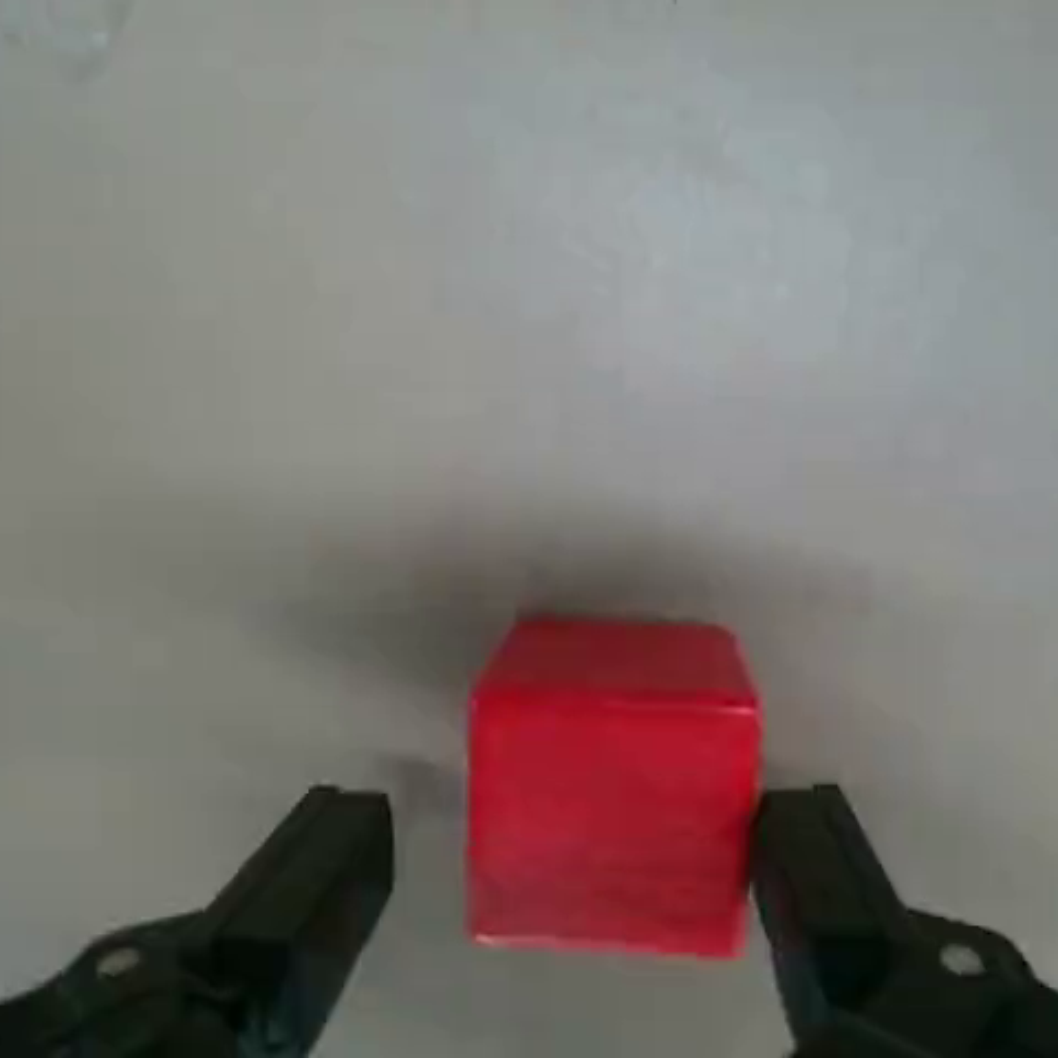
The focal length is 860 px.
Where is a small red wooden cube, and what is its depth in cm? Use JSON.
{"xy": [613, 783], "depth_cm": 13.5}
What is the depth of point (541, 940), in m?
0.140
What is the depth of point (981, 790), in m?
0.190
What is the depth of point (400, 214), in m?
0.176
